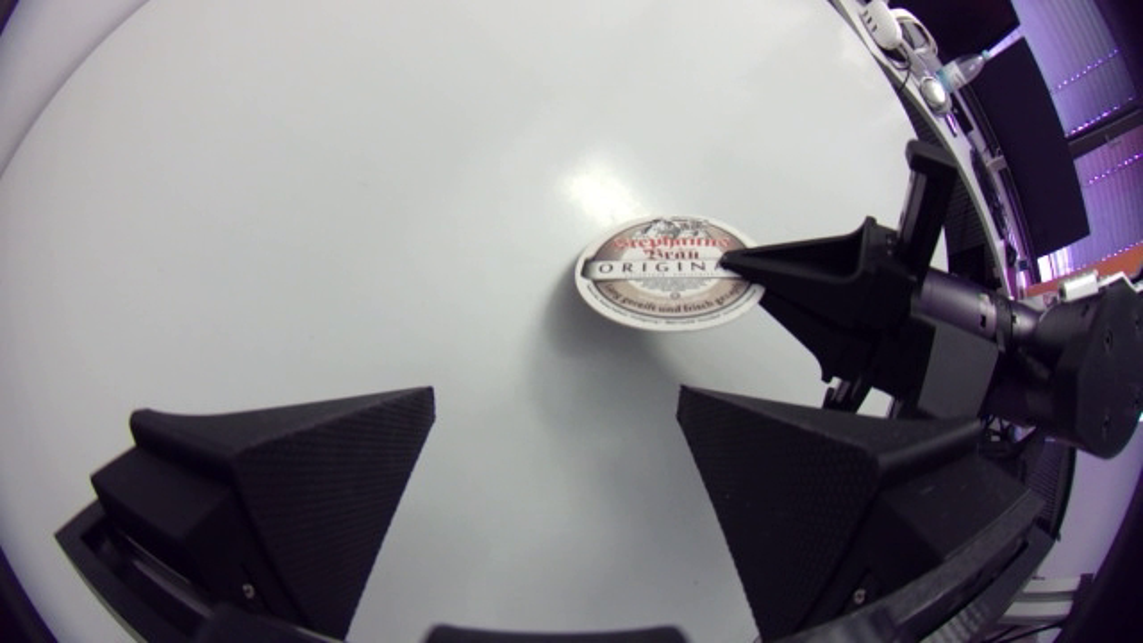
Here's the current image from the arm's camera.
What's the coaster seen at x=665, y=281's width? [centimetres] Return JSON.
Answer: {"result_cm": 7.9}
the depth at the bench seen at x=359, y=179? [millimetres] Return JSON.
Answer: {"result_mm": 214}
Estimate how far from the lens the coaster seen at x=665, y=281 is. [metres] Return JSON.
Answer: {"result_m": 0.193}
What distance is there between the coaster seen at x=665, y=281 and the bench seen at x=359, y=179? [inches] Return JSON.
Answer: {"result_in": 7.1}
